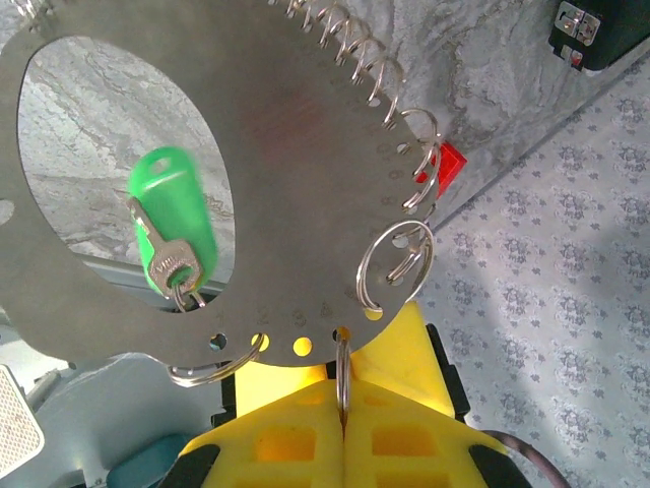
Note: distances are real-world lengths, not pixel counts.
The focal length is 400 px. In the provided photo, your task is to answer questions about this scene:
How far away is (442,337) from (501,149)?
1.082 ft

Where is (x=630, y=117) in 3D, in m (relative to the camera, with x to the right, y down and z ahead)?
(0.503, -0.213, 0.660)

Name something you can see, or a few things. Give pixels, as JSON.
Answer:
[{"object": "keyring", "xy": [343, 381]}, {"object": "green key", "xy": [173, 219]}]

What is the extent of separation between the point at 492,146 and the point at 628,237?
28.7 centimetres

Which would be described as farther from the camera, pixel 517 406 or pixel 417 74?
pixel 517 406

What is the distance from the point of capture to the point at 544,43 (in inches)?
16.46

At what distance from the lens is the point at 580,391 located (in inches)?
23.49

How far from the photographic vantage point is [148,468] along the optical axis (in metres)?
0.709

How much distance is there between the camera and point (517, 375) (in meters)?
0.637

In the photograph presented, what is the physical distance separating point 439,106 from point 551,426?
0.514 m

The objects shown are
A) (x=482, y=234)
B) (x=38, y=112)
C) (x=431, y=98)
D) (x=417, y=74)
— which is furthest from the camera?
(x=482, y=234)

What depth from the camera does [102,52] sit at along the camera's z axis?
0.665 feet

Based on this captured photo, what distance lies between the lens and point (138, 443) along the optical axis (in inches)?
27.11

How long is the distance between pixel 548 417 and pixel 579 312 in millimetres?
169

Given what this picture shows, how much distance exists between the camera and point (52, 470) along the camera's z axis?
1.897 ft

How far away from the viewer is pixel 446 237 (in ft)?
2.425

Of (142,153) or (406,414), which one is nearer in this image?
(406,414)

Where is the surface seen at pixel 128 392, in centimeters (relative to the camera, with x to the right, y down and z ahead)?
(-26.5, 19.5, 52.0)
